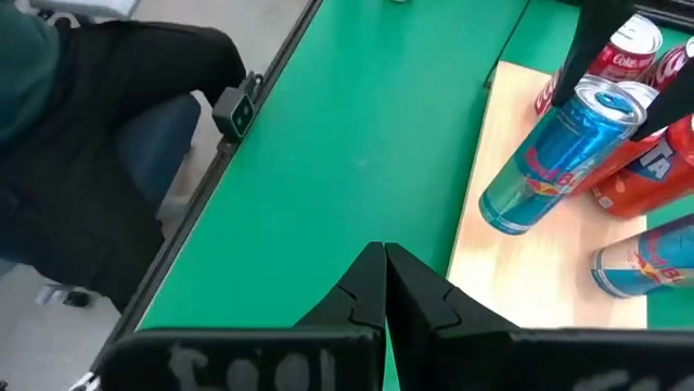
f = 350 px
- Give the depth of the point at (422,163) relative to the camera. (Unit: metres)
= 0.453
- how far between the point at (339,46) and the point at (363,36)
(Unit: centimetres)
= 4.3
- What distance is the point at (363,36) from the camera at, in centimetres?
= 54.0
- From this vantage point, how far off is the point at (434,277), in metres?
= 0.080
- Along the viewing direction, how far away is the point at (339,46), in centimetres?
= 53.0
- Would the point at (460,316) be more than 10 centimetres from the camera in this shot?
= no
